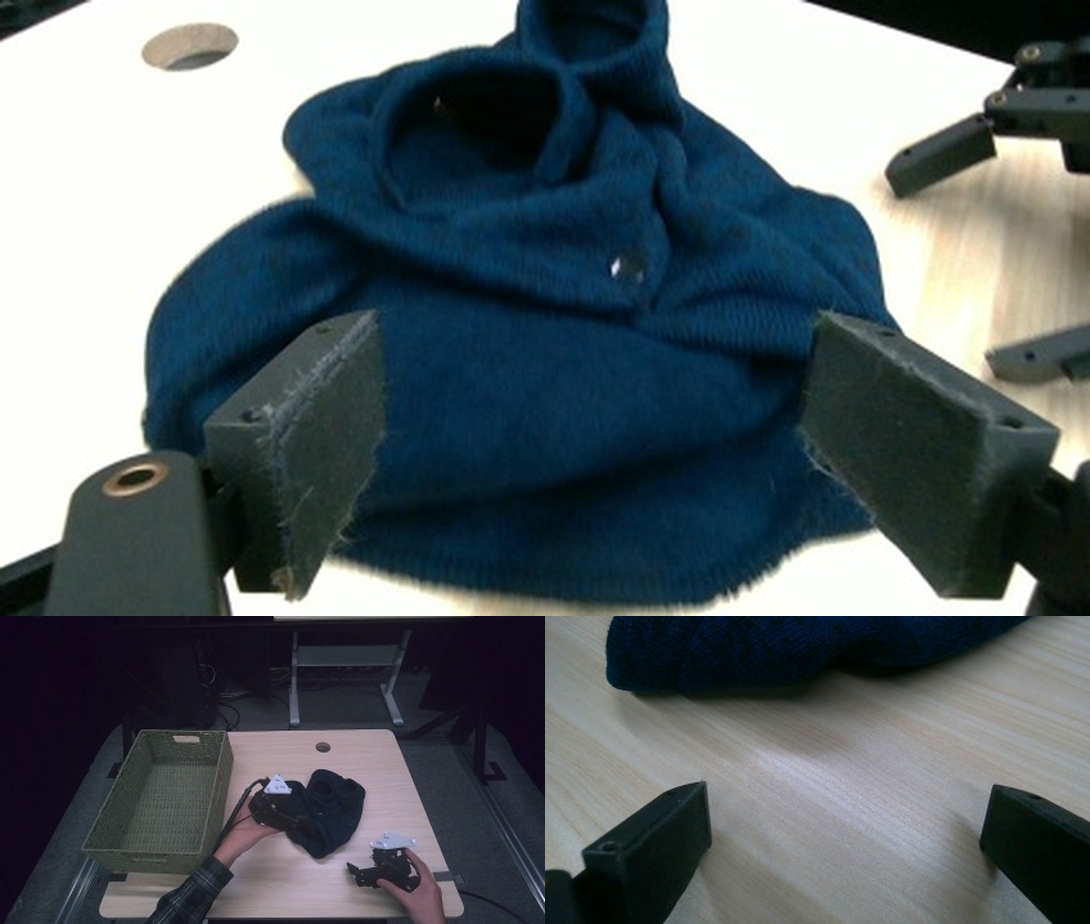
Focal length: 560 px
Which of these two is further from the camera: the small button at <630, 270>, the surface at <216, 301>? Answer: the small button at <630, 270>
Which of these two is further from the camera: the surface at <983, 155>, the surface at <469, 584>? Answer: the surface at <983, 155>
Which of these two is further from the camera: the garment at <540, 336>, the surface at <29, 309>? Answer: the surface at <29, 309>
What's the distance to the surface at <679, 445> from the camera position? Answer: 155mm
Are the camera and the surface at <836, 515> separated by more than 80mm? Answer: yes
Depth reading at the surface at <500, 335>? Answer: 155mm
